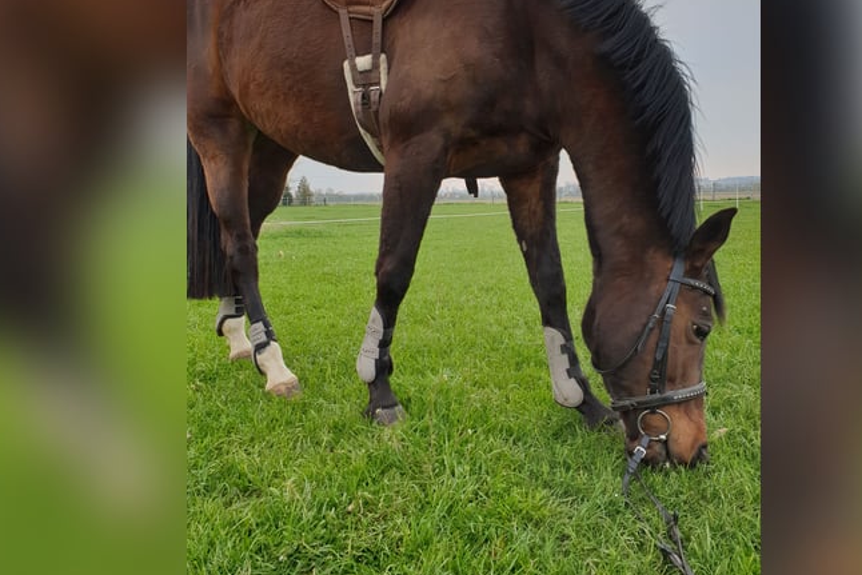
(1) Out of the bridle at <661, 355> and the horse at <467, 118>, which one is the farther away?
Solution: the horse
